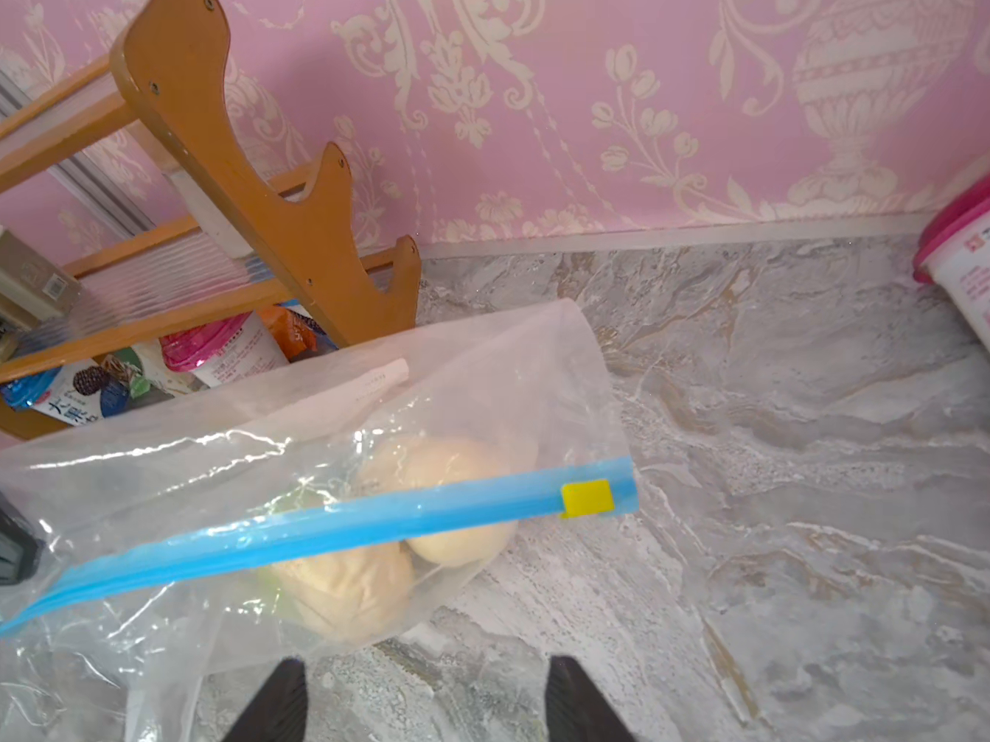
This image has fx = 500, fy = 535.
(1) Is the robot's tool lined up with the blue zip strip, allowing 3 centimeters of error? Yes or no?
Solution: No.
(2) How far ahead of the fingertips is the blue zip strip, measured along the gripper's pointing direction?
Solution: 6.2 centimeters.
